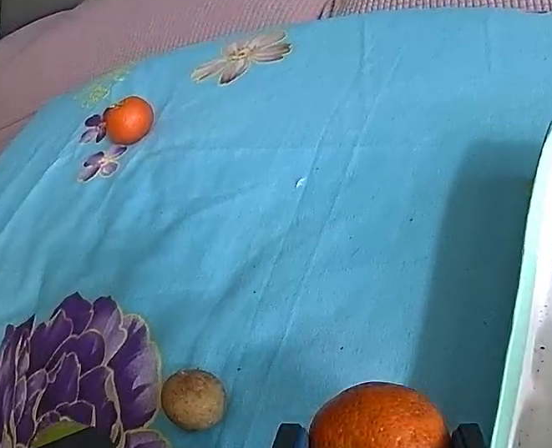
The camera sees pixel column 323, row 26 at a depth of 41.3cm.
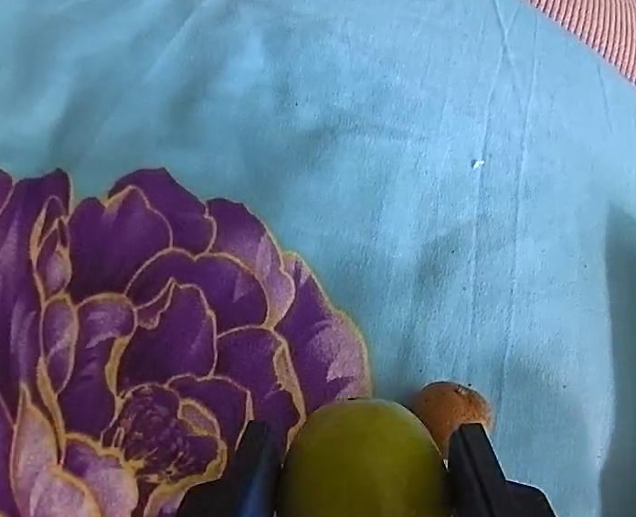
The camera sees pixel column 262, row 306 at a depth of 18.1cm.
